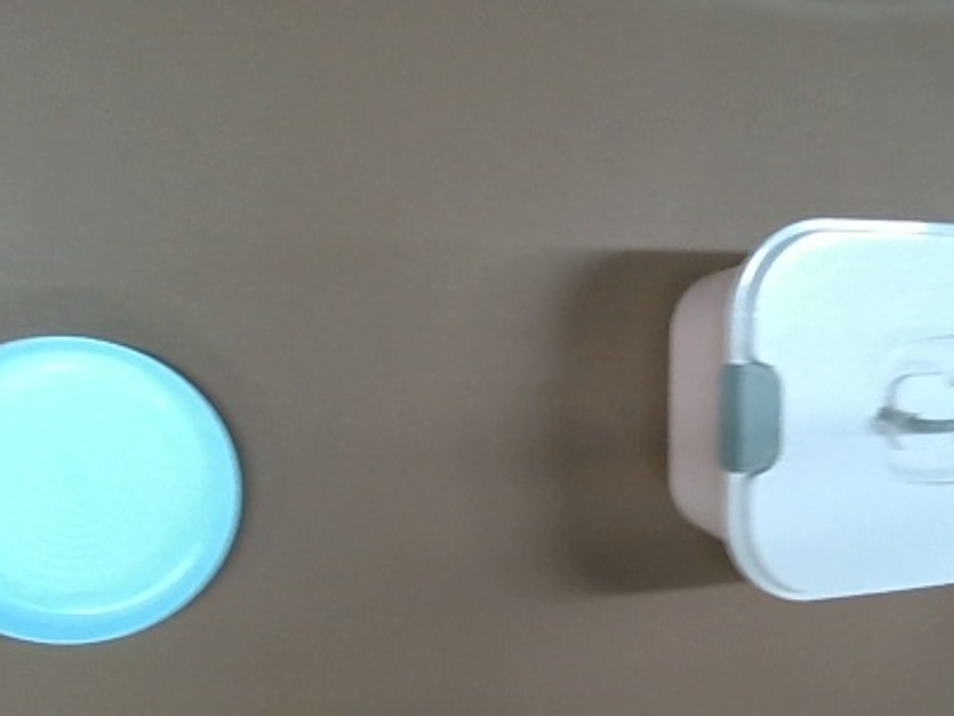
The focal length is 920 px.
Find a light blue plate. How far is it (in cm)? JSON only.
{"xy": [58, 475], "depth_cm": 55.4}
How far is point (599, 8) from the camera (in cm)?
63.9
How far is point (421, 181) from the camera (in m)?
0.61
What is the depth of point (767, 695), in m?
0.77
